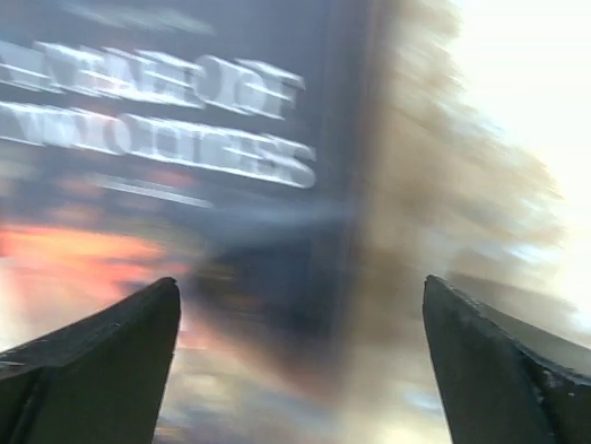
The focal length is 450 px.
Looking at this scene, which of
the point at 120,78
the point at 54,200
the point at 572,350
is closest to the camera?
the point at 572,350

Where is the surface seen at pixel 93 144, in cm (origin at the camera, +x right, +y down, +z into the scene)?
(-6.8, -2.6, 15.0)

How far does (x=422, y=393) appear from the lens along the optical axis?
0.569ft

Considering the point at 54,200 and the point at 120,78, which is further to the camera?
the point at 54,200

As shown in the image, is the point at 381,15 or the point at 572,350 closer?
the point at 572,350

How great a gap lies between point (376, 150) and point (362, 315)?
0.213 feet

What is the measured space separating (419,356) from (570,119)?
0.324 ft

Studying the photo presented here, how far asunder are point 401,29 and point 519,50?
3.8 centimetres

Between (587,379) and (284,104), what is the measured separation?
9.9 cm

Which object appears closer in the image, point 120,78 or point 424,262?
point 120,78

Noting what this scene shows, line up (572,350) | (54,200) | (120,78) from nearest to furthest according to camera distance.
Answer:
1. (572,350)
2. (120,78)
3. (54,200)

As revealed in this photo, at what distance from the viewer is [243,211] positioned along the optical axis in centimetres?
14.5

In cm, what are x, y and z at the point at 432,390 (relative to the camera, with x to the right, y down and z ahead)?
(5.4, 6.6, 17.2)

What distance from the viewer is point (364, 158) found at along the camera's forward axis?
16.4cm

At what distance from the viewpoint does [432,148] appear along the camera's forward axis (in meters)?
0.155

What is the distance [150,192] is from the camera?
0.492 feet

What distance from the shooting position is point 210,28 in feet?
0.417

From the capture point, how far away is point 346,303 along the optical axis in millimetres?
172

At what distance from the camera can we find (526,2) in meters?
0.136

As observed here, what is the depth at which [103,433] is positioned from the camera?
9.2cm

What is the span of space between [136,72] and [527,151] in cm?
12.6

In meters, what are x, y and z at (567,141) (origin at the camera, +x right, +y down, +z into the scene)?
(0.086, -0.025, 0.139)
